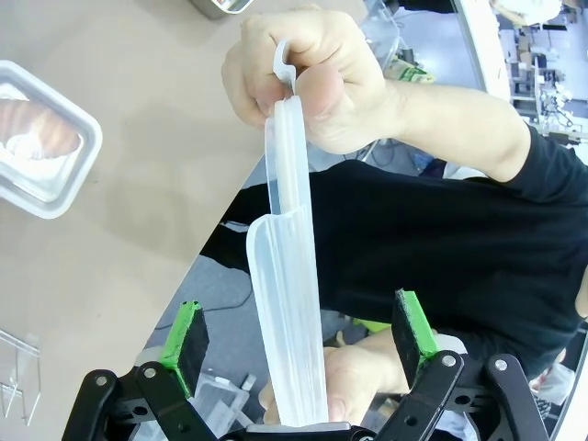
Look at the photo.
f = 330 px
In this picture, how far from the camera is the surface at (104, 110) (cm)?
38.7 cm

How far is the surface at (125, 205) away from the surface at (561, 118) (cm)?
491.9 cm

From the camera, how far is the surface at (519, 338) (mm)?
392 mm

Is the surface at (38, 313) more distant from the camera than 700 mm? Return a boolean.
False

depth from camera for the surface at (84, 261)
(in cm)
40.4 cm

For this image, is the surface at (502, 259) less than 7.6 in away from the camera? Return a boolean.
False

